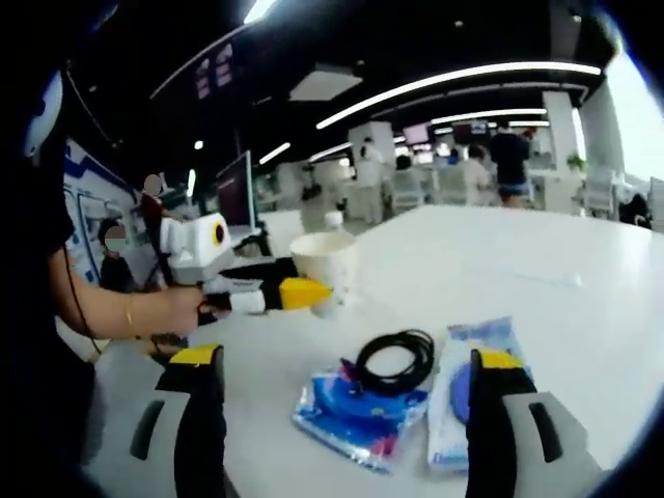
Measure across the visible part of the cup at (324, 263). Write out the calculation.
True span ≈ 9.6 cm
Endpoints: (324, 232), (324, 317)
Apparent span = 317 − 232 = 85 px
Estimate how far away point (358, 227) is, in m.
3.89
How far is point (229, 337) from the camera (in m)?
0.40
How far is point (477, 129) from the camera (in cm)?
236.7
